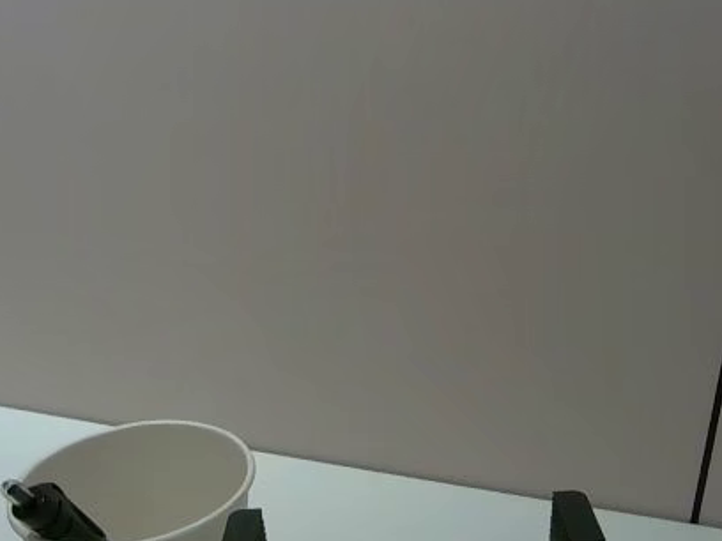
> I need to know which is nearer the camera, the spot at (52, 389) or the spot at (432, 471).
spot at (432, 471)
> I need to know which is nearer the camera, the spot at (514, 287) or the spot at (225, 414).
spot at (514, 287)
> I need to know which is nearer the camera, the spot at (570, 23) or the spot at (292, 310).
spot at (570, 23)
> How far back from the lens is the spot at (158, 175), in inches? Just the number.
18.0
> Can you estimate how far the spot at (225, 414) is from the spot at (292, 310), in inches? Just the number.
4.1
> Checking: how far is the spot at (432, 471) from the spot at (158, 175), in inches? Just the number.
10.4
